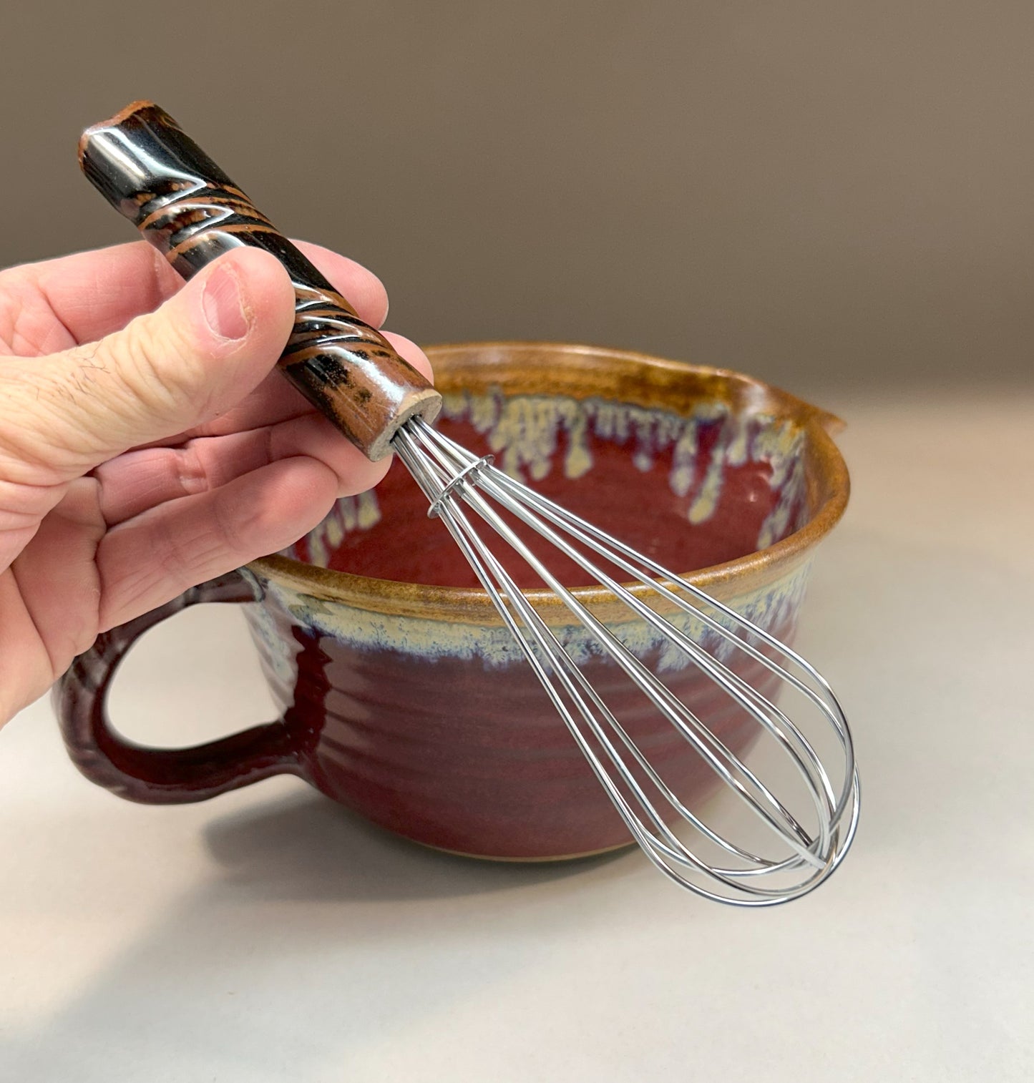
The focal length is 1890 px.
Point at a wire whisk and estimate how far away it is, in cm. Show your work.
Position in the image: (502, 503)
Edge pixels: (111, 118), (833, 865)
Size in the image = √((833 - 111)² + (865 - 118)²) = 1039 px
Real size ≈ 21.5 cm
Distance = focal length · real size / size in the image = 1890 · 21.5 / 1039 = 39.1 cm
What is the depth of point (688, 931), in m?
0.45
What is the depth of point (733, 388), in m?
0.53
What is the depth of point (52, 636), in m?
0.43
